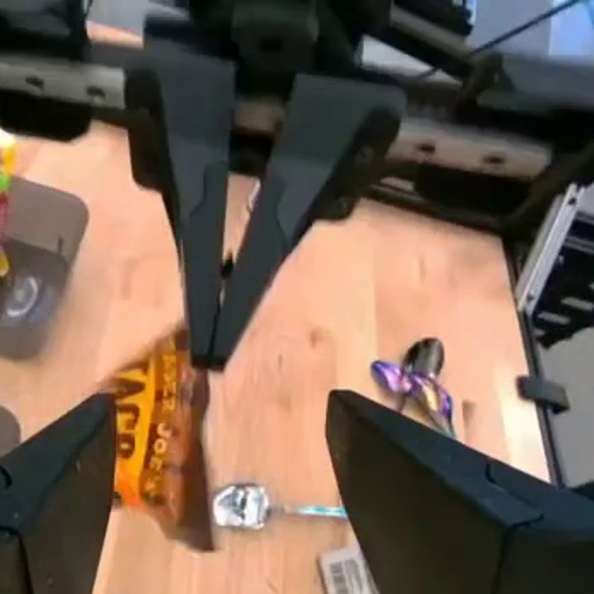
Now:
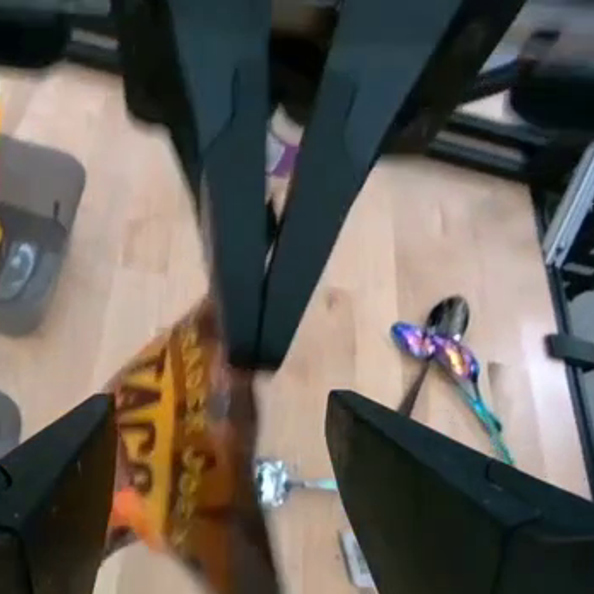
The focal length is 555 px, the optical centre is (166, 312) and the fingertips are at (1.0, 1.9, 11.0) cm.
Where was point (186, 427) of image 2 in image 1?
[161, 408]
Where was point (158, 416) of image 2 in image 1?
[142, 399]
